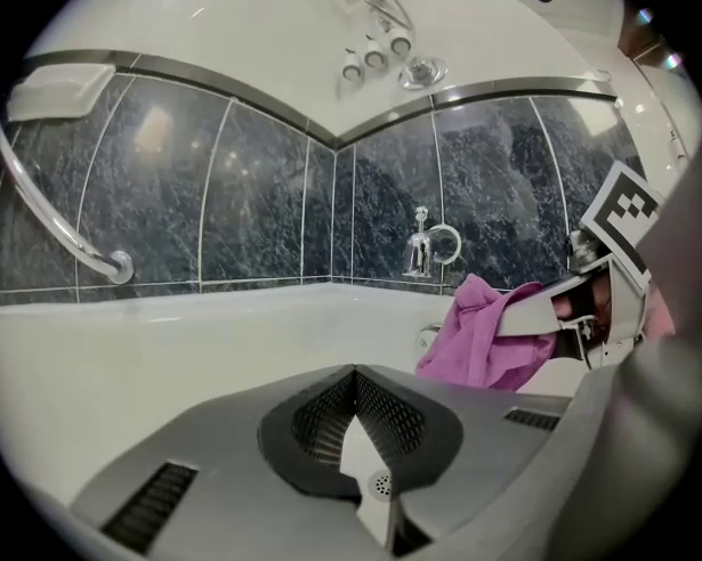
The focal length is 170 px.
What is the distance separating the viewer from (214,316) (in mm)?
232

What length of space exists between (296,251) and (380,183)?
270 millimetres

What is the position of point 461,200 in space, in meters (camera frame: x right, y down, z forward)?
(0.211, -0.153, 0.278)

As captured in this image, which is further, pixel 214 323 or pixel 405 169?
pixel 405 169

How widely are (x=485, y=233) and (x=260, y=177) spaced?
0.465 m

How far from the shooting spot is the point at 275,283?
37.7 cm

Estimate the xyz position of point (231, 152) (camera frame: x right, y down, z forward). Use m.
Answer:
(-0.243, -0.259, 0.257)

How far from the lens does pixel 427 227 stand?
0.327 meters

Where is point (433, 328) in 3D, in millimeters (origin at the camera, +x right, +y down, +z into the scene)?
(149, 89, 290)

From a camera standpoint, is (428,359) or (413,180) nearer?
(428,359)

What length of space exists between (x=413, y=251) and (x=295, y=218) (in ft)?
1.033

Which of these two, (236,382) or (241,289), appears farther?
(241,289)

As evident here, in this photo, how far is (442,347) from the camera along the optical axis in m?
0.169

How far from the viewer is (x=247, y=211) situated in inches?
12.16

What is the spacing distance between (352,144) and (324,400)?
591 millimetres

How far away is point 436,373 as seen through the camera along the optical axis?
158 mm

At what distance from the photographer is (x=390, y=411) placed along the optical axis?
0.237ft

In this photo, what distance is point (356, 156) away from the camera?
428 mm

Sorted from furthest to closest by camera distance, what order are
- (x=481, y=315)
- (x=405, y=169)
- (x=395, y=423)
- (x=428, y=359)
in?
(x=405, y=169), (x=428, y=359), (x=481, y=315), (x=395, y=423)

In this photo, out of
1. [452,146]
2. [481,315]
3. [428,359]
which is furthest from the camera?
[452,146]

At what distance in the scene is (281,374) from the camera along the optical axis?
0.982 feet

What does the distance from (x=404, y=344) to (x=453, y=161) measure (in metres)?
0.384

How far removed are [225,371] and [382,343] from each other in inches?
11.84
